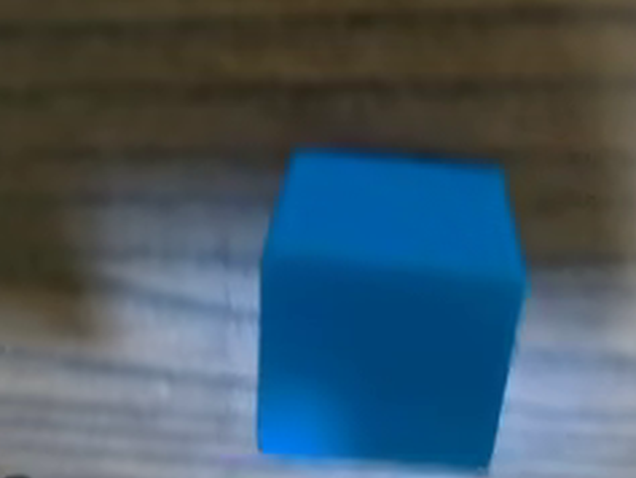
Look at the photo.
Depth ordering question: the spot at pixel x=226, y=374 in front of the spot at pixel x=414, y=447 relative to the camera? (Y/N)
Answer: N
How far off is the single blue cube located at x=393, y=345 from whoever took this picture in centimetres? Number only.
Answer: 9.0
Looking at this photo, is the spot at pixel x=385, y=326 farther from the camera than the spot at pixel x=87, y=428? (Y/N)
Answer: N
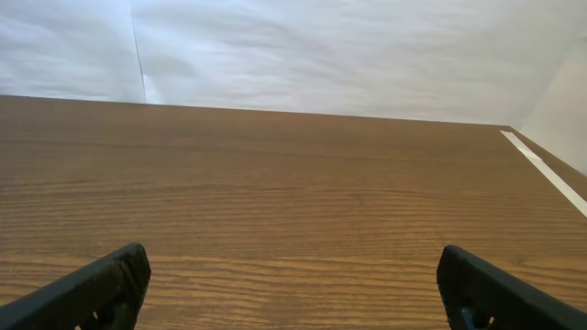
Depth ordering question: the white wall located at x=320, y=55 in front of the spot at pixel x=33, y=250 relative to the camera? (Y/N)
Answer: N
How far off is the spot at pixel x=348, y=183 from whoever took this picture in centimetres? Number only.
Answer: 43.8
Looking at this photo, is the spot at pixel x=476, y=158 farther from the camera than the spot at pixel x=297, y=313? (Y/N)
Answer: Y
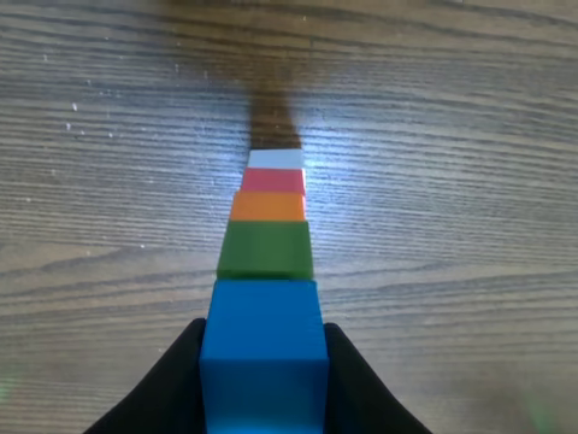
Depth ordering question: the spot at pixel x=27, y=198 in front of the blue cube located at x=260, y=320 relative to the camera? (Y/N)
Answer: N
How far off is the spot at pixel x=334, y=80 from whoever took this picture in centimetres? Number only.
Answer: 18.0
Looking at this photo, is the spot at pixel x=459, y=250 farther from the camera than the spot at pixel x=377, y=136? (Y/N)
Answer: Y
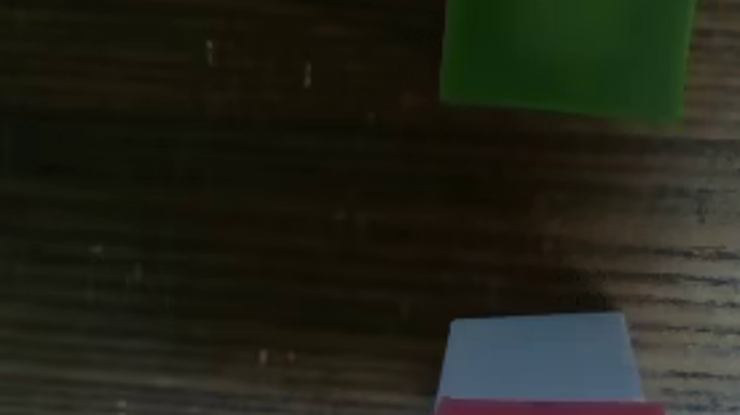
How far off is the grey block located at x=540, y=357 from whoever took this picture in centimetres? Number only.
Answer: 11.4
